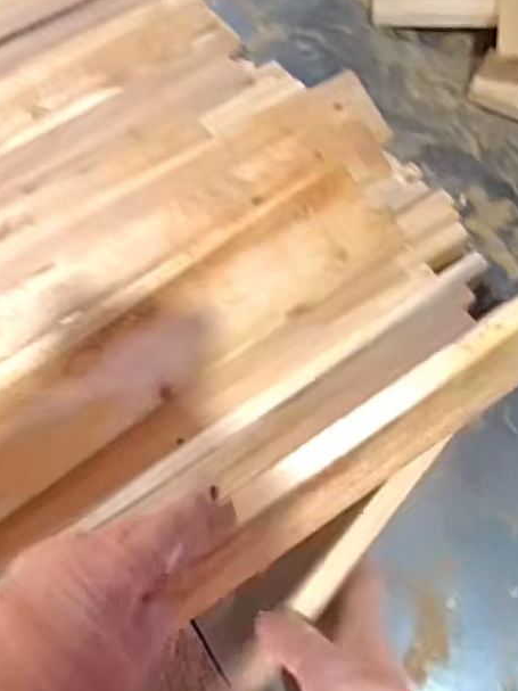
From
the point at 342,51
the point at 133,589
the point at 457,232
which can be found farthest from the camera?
the point at 342,51

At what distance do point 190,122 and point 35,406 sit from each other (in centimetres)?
31.7

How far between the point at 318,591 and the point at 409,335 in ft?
0.72

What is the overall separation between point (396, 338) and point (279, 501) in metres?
0.23

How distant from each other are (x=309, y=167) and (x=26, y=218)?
0.859 feet

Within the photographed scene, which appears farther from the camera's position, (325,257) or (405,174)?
(405,174)

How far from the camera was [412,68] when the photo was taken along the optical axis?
842 mm

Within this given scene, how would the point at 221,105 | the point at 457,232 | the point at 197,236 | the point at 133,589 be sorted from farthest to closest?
the point at 221,105 > the point at 457,232 > the point at 197,236 > the point at 133,589

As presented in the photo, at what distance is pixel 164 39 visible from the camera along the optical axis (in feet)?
2.30

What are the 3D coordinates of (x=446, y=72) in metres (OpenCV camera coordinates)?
(0.241, -0.351, 0.848)

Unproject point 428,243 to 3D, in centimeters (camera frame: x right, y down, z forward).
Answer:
(16.2, -9.8, 64.4)

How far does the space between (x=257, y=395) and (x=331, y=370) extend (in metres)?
0.07

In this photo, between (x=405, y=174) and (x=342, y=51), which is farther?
(x=342, y=51)

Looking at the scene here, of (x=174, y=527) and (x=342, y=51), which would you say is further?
(x=342, y=51)

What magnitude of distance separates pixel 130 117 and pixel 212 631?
0.49 meters

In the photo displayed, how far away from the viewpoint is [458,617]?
0.60m

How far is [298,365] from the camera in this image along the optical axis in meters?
0.60

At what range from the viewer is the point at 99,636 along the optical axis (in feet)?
1.17

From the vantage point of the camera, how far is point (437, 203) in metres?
0.66

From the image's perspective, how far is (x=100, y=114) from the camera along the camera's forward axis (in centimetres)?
66.9

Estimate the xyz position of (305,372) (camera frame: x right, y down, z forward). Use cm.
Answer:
(4.1, 2.3, 59.5)

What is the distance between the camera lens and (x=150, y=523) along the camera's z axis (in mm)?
388

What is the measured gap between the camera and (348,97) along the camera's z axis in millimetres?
660
